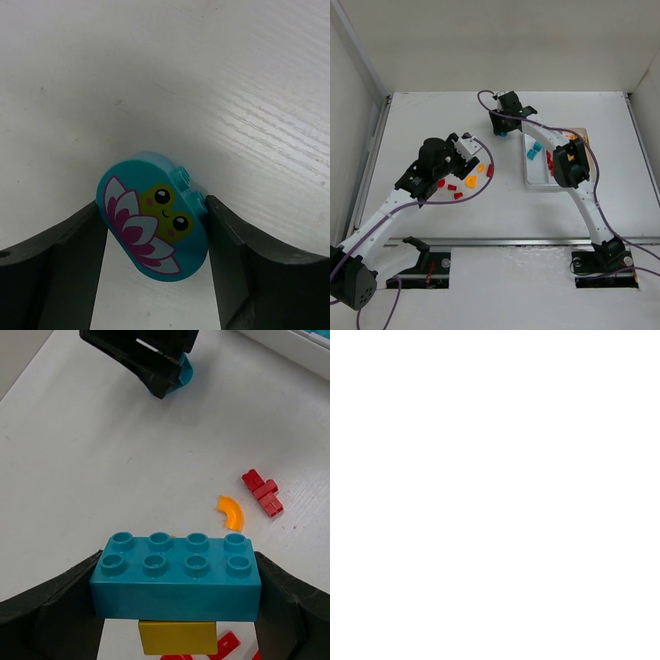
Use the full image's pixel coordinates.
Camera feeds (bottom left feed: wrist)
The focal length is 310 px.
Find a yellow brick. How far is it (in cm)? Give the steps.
Location: (177, 636)
Endpoints: (141, 638), (216, 638)
Size in pixels = 216 - 141 = 75 px
Actual size ≈ 3.2 cm
Distance = focal length · actual size / size in pixels = 310 · 3.2 / 75 = 13.2 cm
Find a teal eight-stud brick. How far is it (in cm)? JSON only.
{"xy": [176, 574], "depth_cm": 11.7}
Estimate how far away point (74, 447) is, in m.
0.424
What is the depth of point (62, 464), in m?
0.426
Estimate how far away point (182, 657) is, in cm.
31.3
